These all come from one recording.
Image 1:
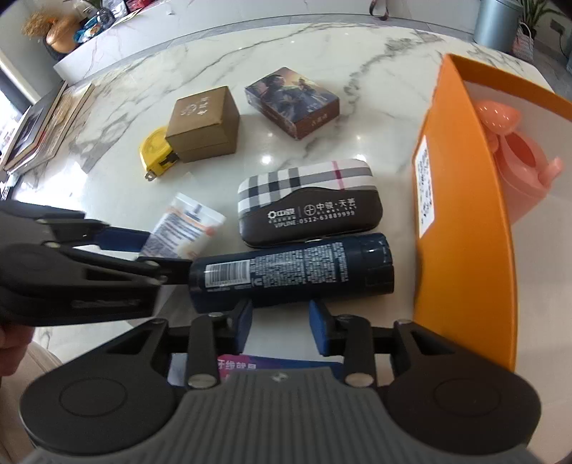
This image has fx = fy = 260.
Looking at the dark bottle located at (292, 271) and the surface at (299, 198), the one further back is the surface at (299, 198).
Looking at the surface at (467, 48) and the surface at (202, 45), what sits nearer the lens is the surface at (467, 48).
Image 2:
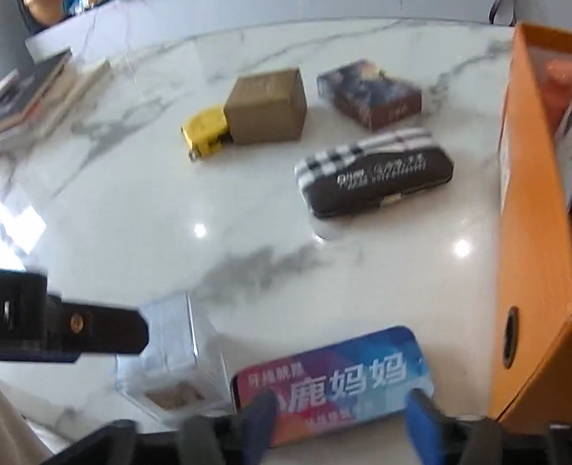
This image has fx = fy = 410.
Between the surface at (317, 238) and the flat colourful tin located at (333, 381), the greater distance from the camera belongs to the surface at (317, 238).
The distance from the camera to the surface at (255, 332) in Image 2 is 24.1 centimetres.
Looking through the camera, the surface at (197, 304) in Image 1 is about 17.1 centimetres away.
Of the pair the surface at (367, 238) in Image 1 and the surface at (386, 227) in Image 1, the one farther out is the surface at (386, 227) in Image 1.
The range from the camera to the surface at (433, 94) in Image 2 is 37.3 centimetres.
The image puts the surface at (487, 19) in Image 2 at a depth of 141.0 centimetres.
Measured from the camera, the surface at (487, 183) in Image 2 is 28.1 centimetres away.
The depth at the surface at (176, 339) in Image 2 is 19.6 centimetres.
